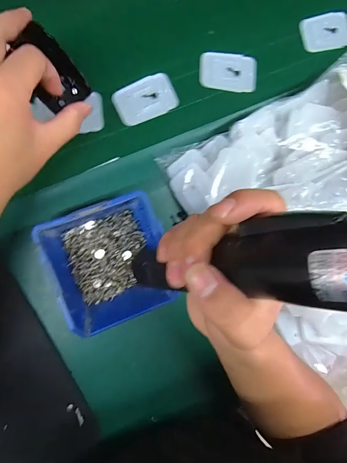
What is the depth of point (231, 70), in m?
0.368
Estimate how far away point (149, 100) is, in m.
0.350
